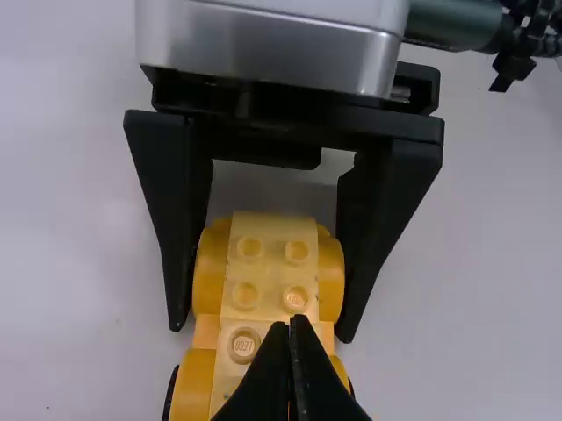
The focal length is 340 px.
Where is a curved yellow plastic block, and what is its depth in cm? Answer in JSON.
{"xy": [194, 381], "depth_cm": 10.1}
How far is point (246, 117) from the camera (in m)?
0.105
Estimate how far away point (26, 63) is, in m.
0.204
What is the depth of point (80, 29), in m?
0.226
